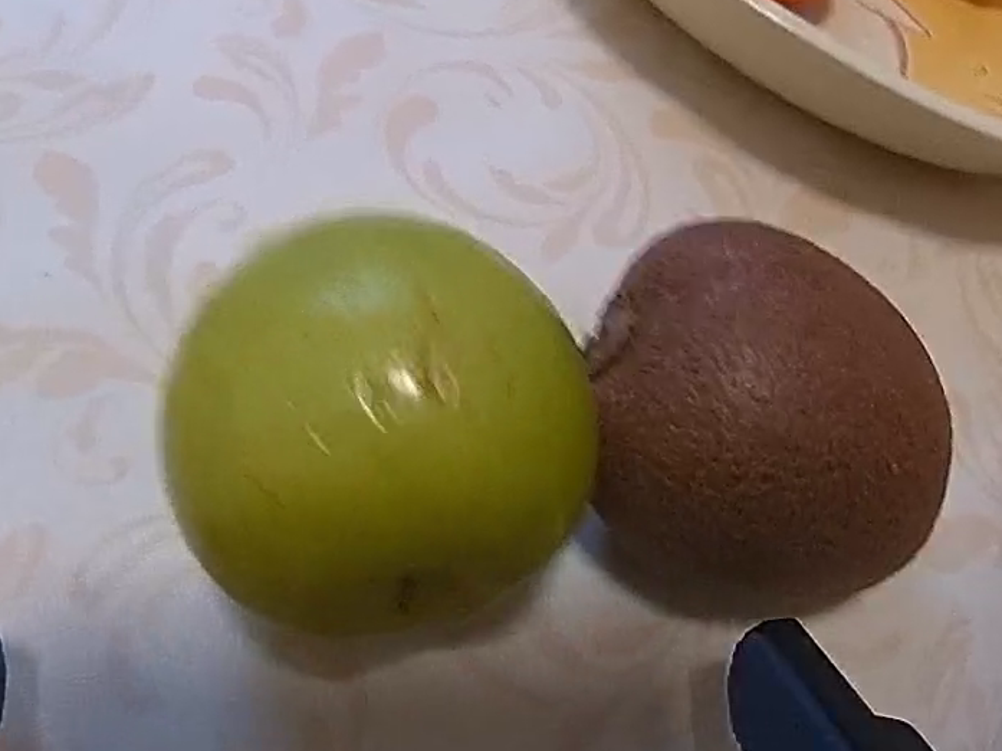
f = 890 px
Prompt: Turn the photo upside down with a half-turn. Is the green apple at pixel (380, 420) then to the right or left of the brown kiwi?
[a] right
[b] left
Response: [a]

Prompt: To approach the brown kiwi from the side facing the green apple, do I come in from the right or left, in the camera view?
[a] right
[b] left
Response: [b]

